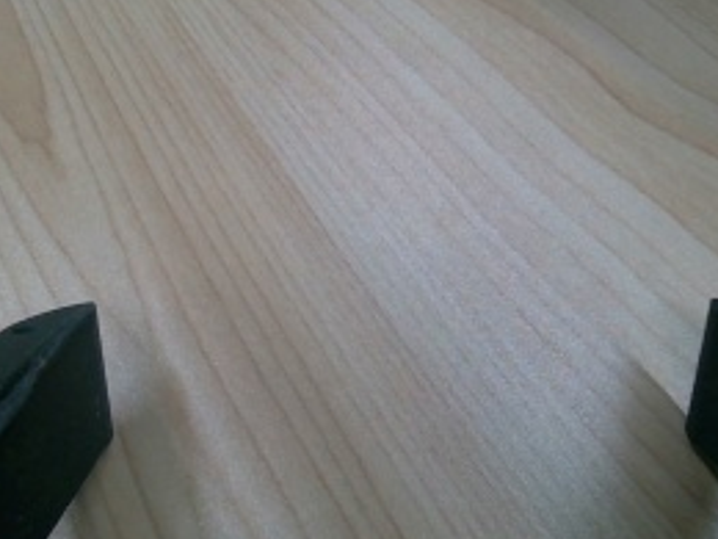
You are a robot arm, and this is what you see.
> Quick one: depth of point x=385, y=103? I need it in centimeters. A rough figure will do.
15 cm
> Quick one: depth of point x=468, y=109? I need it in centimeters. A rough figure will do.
15 cm
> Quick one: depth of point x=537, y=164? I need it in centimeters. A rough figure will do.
14 cm
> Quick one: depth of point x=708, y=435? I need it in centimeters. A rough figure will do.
9 cm
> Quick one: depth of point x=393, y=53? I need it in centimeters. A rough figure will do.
16 cm
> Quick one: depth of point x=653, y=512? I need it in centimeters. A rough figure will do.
11 cm
